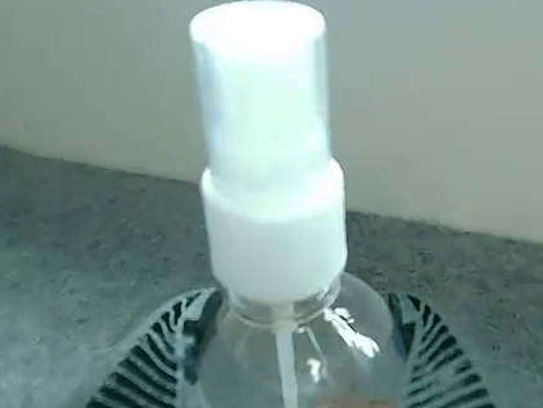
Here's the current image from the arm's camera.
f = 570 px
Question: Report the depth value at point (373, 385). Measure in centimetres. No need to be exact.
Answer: 11 cm

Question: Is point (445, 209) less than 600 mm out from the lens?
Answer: yes

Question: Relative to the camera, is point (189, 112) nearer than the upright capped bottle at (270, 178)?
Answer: no

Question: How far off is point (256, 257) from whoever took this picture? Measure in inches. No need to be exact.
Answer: 4 in

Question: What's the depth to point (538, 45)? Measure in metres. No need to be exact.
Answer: 0.29 m

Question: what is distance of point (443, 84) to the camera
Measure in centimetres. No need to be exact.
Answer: 33 cm

